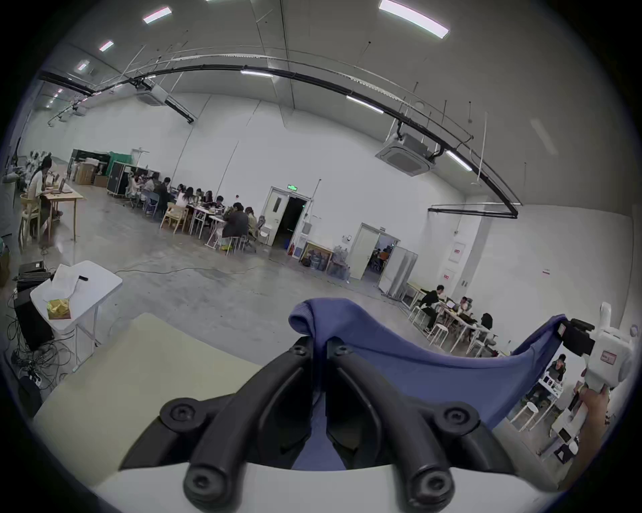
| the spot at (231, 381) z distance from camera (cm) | 84 |
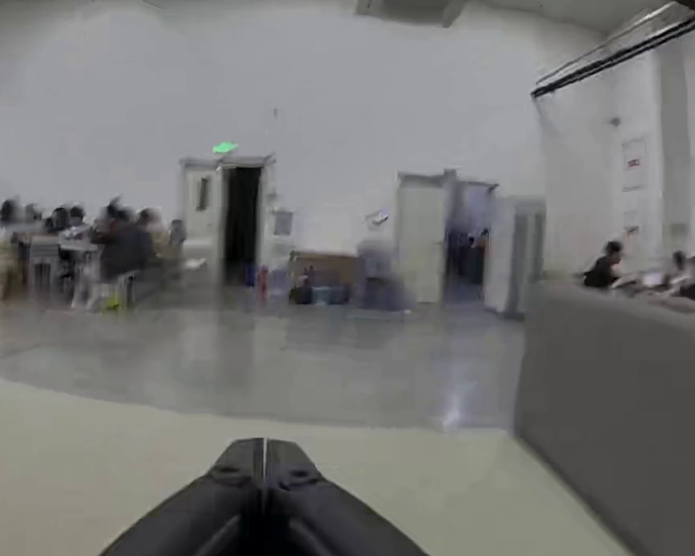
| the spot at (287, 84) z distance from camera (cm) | 701 |
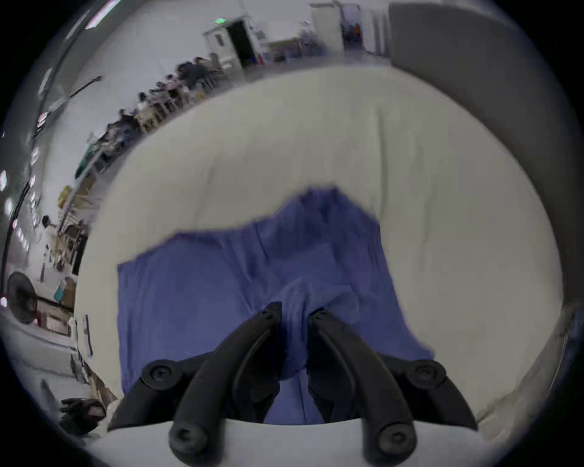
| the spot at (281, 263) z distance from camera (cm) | 22 |
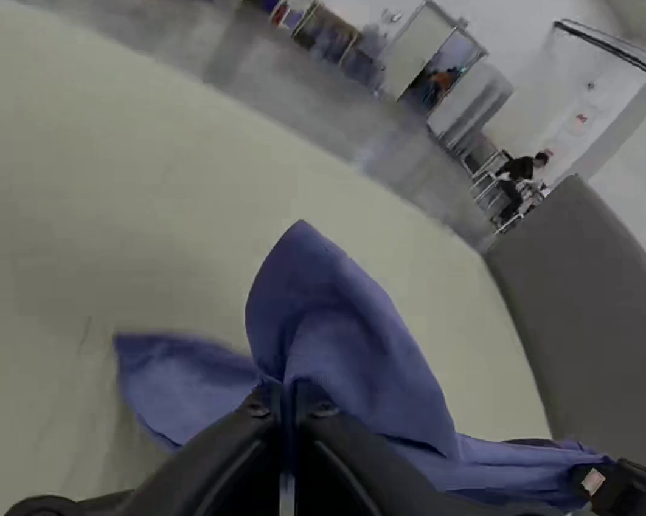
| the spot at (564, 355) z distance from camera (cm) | 86 |
